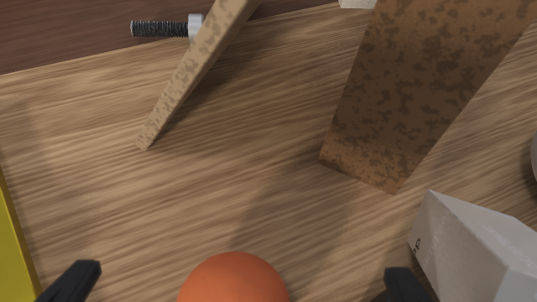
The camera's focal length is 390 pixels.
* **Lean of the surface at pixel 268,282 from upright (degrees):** 52
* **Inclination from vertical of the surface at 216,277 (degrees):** 65
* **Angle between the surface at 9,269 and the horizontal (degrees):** 0
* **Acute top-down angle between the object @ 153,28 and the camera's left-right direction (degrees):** 4
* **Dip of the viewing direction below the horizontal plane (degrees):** 56
